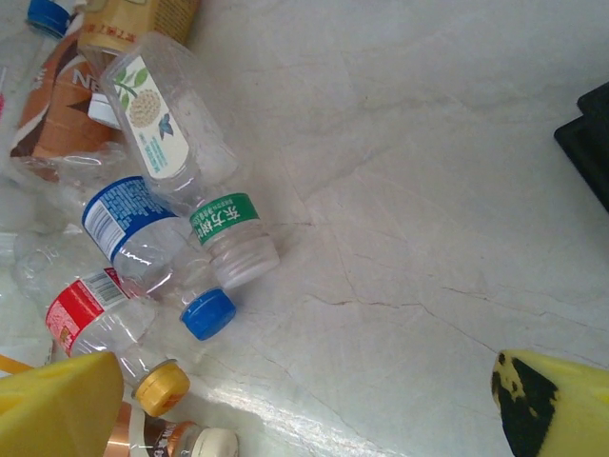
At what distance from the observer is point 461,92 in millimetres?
217

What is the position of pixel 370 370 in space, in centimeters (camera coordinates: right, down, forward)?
(4.1, 8.2, 21.8)

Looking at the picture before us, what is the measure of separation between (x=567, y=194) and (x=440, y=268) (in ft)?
0.244

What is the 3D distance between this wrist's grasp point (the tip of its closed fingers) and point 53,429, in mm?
53

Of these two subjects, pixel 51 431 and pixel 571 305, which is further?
pixel 571 305

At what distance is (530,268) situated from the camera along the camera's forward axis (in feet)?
0.637

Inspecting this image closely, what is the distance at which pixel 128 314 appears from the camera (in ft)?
0.772

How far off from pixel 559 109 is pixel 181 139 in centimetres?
20.8

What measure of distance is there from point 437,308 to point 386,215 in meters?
0.061

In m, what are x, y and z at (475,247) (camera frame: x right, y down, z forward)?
(0.097, 0.009, 0.205)

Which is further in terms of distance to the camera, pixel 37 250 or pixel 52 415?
pixel 37 250

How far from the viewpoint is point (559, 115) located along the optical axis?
0.197m

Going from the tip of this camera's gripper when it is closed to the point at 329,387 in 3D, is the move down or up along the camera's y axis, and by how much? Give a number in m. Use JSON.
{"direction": "down", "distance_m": 0.060}

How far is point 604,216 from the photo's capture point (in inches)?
7.28

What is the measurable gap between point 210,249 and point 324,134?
0.105 meters

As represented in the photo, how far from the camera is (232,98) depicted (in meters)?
0.278

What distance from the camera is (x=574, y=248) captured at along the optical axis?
7.41 inches

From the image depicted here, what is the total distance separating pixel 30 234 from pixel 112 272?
0.107 metres

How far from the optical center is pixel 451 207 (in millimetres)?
212

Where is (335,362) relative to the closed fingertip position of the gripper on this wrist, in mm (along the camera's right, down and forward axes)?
(20, 45, 134)

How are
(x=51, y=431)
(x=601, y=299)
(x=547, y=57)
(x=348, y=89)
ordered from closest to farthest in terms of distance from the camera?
1. (x=51, y=431)
2. (x=601, y=299)
3. (x=547, y=57)
4. (x=348, y=89)

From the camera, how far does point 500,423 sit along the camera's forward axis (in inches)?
7.52

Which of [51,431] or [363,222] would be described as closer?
[51,431]

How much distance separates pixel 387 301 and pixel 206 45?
23.8cm

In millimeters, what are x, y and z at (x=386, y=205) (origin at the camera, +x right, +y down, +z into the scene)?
(52, -15, 226)

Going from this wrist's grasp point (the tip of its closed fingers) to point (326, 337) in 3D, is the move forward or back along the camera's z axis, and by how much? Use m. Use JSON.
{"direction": "forward", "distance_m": 0.137}

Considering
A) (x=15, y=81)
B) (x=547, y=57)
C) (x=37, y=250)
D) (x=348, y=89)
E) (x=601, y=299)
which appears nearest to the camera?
(x=601, y=299)
